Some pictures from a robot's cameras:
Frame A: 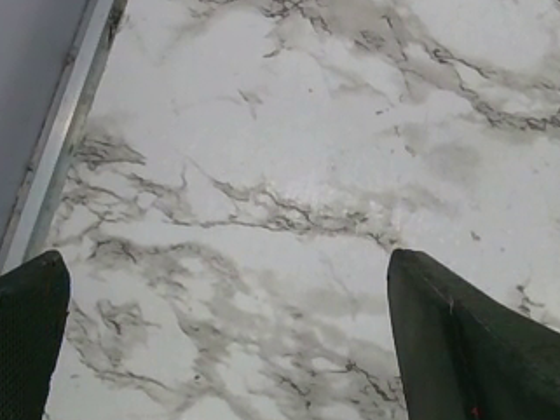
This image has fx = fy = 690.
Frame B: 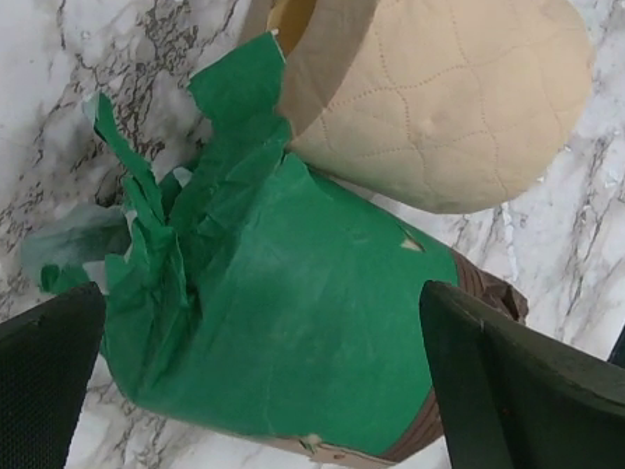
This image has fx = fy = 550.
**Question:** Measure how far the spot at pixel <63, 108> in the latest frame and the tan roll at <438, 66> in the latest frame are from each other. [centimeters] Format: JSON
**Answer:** {"result_cm": 15.8}

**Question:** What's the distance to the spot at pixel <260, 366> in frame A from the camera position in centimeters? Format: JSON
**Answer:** {"result_cm": 35.1}

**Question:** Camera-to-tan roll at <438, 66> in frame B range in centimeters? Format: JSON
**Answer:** {"result_cm": 18.1}

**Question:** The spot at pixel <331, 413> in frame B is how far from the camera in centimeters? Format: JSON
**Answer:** {"result_cm": 20.2}

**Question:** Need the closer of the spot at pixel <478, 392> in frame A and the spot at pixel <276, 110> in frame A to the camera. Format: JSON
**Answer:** {"result": "spot at pixel <478, 392> in frame A"}

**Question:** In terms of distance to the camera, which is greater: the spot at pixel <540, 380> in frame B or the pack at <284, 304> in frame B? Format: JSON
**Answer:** {"result": "pack at <284, 304> in frame B"}

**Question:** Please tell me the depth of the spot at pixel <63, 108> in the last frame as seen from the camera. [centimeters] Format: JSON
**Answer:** {"result_cm": 23.2}

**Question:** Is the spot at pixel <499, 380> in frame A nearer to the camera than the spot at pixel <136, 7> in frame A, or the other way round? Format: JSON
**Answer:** {"result": "spot at pixel <499, 380> in frame A"}

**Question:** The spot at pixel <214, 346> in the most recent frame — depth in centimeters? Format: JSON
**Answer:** {"result_cm": 17.6}

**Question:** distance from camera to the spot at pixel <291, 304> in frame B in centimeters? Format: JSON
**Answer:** {"result_cm": 18.3}

